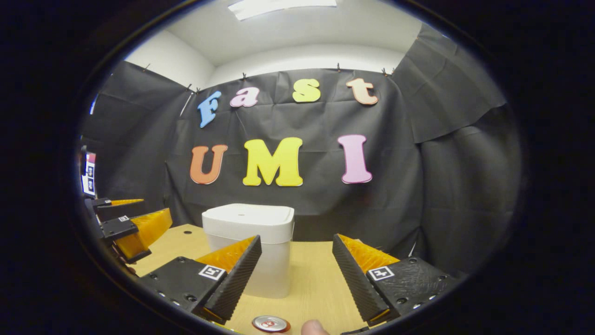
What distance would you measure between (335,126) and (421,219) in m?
0.85

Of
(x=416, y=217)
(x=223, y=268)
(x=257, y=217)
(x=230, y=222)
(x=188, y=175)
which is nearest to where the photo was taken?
(x=223, y=268)

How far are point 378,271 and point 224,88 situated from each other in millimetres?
1515

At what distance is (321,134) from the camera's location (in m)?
0.84

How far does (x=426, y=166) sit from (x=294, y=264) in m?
0.89

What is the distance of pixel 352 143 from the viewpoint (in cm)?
77.3

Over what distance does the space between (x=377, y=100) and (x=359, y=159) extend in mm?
496

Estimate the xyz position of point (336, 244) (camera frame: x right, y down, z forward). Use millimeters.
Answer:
(39, 84, 135)

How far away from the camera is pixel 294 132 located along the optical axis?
86.5 centimetres

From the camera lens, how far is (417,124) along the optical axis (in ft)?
2.08

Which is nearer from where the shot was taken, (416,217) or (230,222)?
(230,222)

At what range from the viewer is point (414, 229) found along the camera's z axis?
63.7 cm

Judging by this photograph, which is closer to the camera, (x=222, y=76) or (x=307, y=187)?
(x=307, y=187)

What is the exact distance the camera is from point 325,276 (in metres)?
0.41

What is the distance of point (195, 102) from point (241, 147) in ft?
2.90

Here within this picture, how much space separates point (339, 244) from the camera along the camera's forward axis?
0.419ft

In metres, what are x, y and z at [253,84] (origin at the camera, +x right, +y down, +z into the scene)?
(-0.382, -0.831, 0.975)

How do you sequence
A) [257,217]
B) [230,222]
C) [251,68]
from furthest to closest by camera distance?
[251,68]
[257,217]
[230,222]

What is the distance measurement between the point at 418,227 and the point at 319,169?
76.5 centimetres

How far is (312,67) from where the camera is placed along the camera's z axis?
0.94m

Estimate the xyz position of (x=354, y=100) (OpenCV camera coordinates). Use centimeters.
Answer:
(35.9, -53.5, 81.0)

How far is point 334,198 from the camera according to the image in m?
0.76
